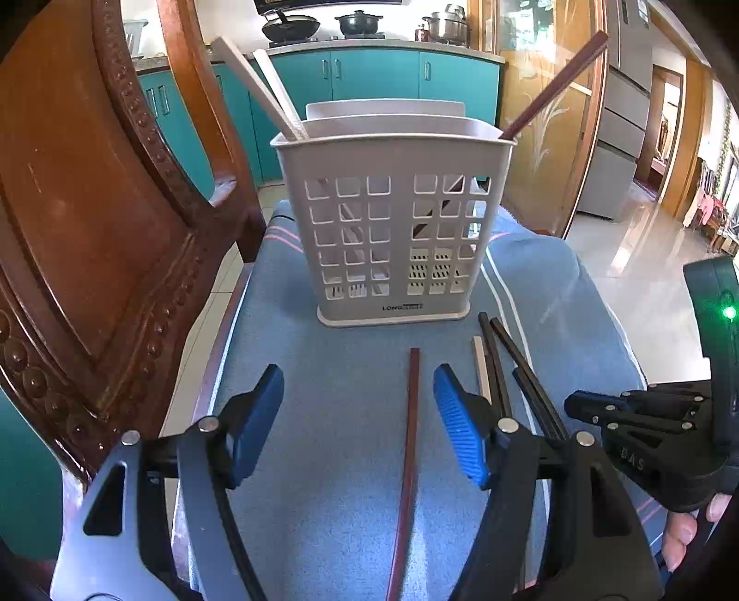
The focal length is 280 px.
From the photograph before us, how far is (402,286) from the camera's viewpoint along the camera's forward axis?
197 millimetres

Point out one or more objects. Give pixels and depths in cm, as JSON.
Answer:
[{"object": "holder", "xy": [393, 231], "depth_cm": 16.3}, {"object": "red chopstick", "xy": [409, 462], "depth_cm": 15.2}]

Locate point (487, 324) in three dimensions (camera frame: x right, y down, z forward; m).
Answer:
(0.108, 0.020, 0.221)

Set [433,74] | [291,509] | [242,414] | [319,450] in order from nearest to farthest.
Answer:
1. [242,414]
2. [291,509]
3. [319,450]
4. [433,74]

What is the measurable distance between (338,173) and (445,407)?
0.12 m

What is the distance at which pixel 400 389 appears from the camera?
190 millimetres

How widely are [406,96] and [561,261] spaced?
4.275ft

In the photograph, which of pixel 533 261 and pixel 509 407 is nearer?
pixel 509 407

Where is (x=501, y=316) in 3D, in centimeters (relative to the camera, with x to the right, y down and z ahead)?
(12.7, 1.4, 22.9)

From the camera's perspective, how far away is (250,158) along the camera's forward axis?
1.27m

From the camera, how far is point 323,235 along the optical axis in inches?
6.48

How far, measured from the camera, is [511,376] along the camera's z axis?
188 millimetres

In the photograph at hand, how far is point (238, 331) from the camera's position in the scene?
225 millimetres

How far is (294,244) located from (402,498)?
251mm

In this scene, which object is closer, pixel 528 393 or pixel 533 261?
pixel 528 393

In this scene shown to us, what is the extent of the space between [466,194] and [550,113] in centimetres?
115.4

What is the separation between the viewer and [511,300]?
0.24m

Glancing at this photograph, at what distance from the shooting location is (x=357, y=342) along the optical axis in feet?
0.72
